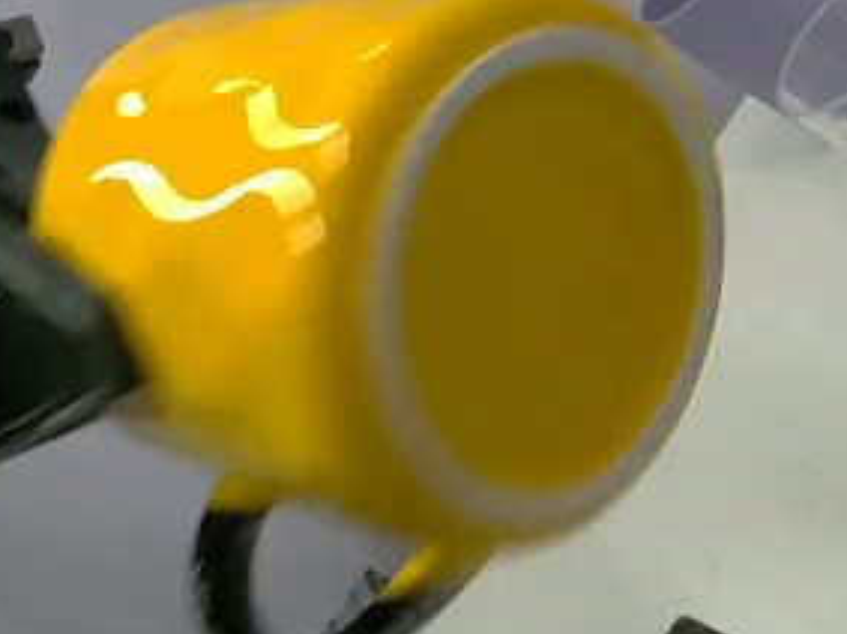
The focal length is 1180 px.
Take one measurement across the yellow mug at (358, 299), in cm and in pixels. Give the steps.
Real span ≈ 9.3 cm
Edges: (136, 397), (710, 144)
Span in the image = √((710 - 136)² + (397 - 144)²) = 627 px
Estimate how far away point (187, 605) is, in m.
0.857
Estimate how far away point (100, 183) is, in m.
0.187
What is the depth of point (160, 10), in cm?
71.6
